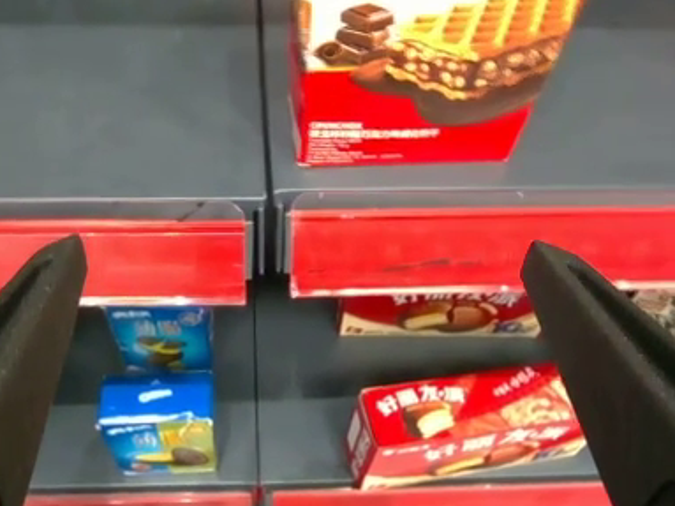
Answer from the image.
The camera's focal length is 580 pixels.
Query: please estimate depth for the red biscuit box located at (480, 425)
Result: 50.1 centimetres.
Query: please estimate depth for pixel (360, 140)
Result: 24.3 centimetres.
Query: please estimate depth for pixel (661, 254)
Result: 26.8 centimetres.
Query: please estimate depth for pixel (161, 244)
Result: 23.3 centimetres.
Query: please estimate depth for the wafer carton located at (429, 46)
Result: 21.5 centimetres.
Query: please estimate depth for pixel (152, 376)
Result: 47.2 centimetres.
